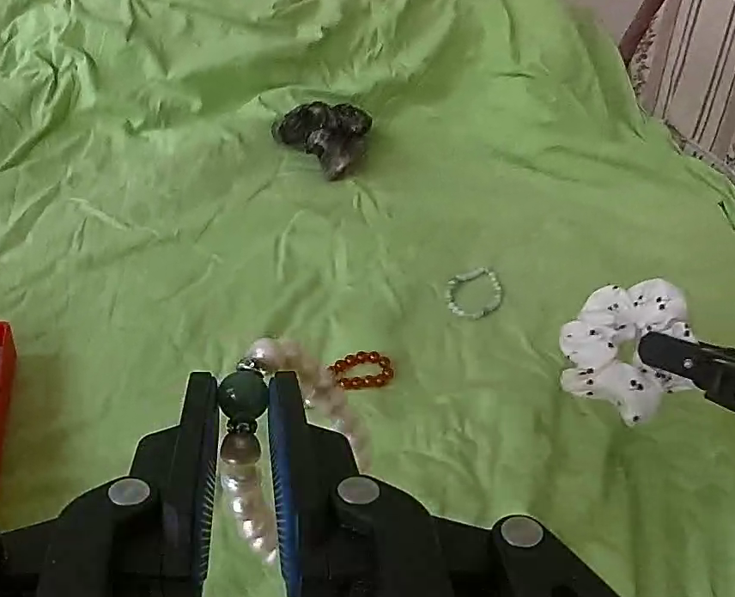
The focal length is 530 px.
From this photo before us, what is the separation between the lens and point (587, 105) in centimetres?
63.5

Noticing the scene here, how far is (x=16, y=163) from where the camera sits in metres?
0.448

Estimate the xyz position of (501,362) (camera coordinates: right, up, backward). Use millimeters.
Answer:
(100, -47, -381)

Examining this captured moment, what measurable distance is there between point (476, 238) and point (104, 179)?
0.364 m

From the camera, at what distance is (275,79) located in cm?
56.2

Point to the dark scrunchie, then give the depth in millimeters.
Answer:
[326,127], 503 millimeters

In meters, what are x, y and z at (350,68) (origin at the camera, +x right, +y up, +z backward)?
(-0.012, 0.274, -0.593)

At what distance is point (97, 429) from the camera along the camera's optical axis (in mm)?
272

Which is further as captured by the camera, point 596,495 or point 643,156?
point 643,156

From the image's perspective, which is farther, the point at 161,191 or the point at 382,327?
the point at 161,191

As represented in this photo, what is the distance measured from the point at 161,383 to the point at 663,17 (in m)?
0.869

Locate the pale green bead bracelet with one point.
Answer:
(473, 293)

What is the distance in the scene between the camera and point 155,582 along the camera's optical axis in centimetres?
6.5

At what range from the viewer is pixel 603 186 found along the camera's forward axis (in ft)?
1.903

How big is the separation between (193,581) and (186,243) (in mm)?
373

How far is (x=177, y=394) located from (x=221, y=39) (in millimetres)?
424

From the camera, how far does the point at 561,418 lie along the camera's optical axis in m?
0.347

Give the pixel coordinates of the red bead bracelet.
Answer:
(364, 370)

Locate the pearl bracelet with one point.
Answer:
[317,391]

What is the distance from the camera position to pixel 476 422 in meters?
0.338

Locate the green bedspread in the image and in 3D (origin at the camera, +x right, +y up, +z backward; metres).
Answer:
(162,228), at (-0.171, 0.059, -0.417)

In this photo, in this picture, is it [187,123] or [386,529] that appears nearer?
[386,529]
